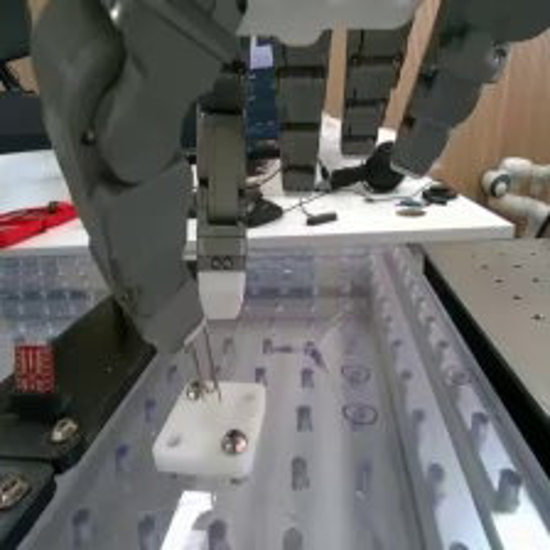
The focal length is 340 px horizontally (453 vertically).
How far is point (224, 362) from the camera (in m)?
0.192
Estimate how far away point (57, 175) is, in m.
1.213
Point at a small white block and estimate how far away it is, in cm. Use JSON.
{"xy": [190, 443], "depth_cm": 13.2}
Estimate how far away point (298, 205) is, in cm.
82.9
